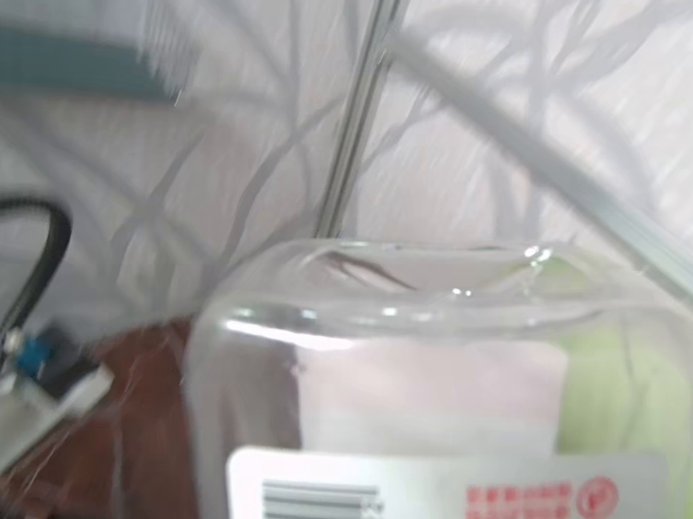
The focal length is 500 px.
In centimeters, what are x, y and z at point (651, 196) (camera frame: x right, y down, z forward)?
(32.5, -6.3, 49.1)

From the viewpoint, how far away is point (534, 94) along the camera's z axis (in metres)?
0.582

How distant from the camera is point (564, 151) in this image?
0.562 m

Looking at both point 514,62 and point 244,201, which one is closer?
point 514,62

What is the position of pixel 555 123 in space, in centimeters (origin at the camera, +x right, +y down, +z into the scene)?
(24.7, -15.0, 56.6)

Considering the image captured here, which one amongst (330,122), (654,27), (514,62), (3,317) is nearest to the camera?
(654,27)

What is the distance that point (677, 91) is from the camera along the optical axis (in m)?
0.458

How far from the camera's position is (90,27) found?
562mm

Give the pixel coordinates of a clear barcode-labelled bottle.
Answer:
[445,391]

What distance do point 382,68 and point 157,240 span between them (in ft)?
1.293

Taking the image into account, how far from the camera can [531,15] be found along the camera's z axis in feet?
1.874

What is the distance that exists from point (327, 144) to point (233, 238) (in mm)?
203

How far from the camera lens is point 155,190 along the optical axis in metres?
0.712

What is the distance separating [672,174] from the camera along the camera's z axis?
0.472 m

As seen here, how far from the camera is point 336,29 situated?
0.711 meters

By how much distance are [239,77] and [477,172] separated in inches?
12.84

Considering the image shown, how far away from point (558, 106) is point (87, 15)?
496 mm

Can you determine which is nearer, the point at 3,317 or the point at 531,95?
the point at 531,95
